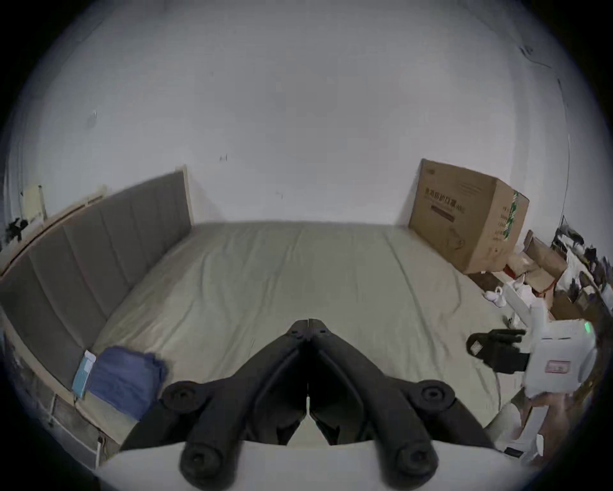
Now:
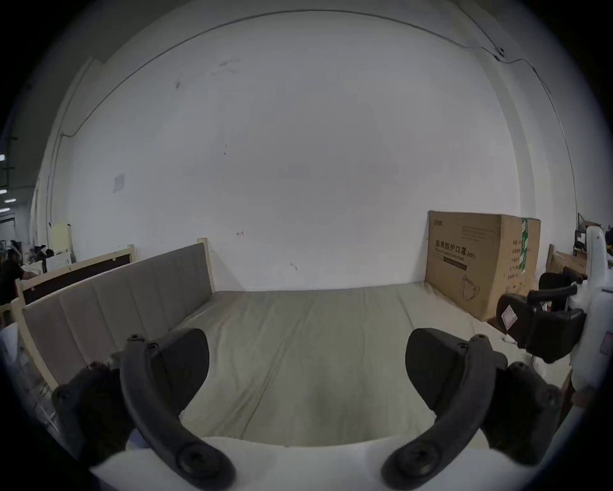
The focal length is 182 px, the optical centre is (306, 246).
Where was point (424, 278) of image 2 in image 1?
[408, 223]
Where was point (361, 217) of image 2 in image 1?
[354, 151]
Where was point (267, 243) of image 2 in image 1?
[253, 170]
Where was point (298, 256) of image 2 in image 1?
[285, 185]
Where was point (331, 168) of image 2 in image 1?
[330, 98]
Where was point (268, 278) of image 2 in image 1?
[251, 208]
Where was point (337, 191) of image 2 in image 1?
[333, 122]
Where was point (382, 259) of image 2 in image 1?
[370, 197]
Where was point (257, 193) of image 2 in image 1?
[245, 117]
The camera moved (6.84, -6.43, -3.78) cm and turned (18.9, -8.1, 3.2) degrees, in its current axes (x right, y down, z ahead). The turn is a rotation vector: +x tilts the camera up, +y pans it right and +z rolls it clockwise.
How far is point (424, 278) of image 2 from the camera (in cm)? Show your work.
In image 1: (408, 223)
Lens distortion: too large to triangulate
Depth by eye ≈ 112.3 cm
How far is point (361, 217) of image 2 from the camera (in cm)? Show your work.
In image 1: (354, 151)
Lens distortion: too large to triangulate
Depth by eye ≈ 106.9 cm
